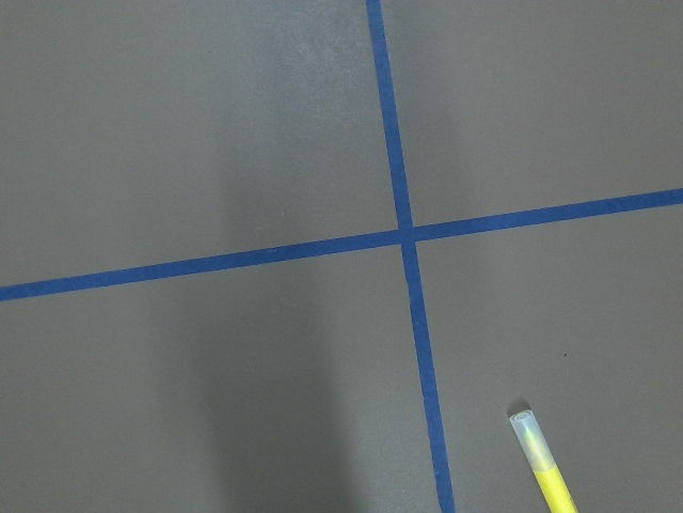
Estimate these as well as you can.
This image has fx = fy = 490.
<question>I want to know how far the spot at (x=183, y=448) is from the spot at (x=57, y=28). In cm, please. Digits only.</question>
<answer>31.4</answer>
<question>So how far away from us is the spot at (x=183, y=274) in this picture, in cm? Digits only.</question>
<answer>34.5</answer>
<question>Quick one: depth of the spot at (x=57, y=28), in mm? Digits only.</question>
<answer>356</answer>
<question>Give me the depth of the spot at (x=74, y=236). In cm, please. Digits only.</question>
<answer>34.9</answer>
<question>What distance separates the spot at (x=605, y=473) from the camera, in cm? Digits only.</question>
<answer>32.4</answer>
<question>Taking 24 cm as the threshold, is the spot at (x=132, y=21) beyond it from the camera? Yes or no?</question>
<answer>yes</answer>
